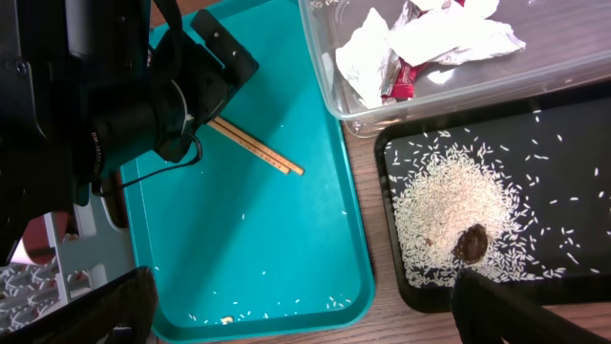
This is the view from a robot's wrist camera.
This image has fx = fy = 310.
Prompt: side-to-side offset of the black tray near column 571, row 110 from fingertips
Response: 26cm to the right.

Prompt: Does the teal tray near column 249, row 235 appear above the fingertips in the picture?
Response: Yes.

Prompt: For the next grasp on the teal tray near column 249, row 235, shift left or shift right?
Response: Left.

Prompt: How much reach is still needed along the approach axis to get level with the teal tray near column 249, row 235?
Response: Approx. 25cm.

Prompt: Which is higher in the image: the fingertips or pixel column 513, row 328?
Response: The fingertips.

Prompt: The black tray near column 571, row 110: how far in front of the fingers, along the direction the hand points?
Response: Approx. 23cm.

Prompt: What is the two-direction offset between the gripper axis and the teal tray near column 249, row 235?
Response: 7cm to the left, 16cm down.

